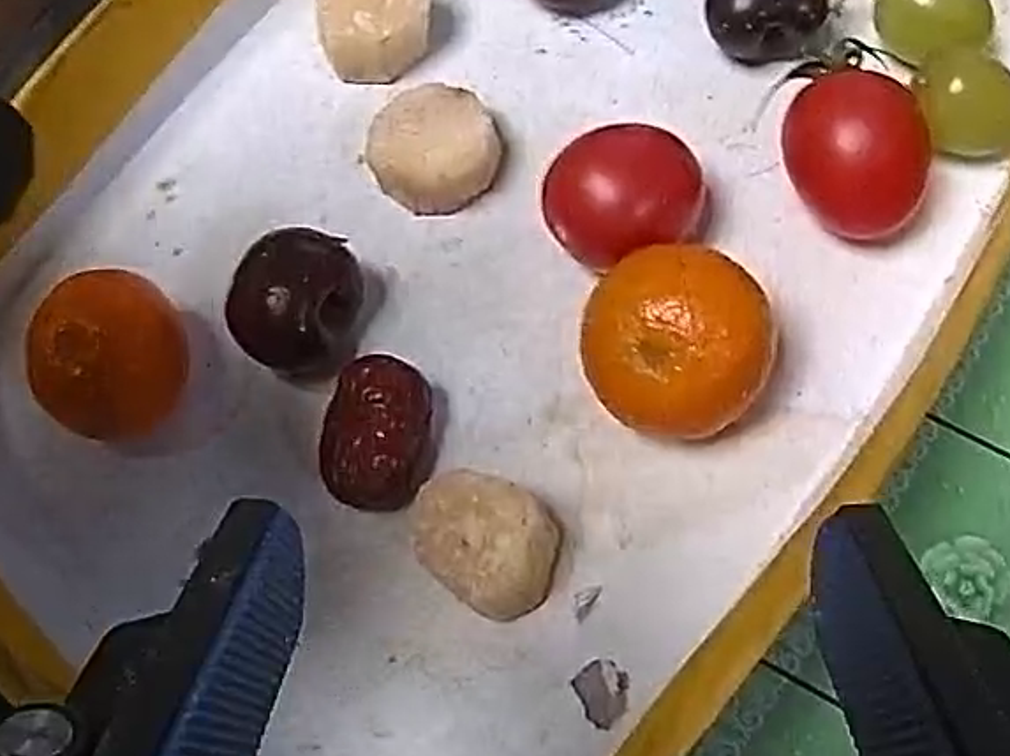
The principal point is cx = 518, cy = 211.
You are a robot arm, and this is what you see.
Input: so where's the red date relative to the camera? x, y, z please, in m, axes x right, y forward, z up.
Output: (-0.032, 0.201, -0.033)
Input: If the camera's axes are x right, y forward, z up, what are the coordinates of the beige peeled chunk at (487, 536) relative to the camera, in m?
Output: (-0.011, 0.183, -0.051)
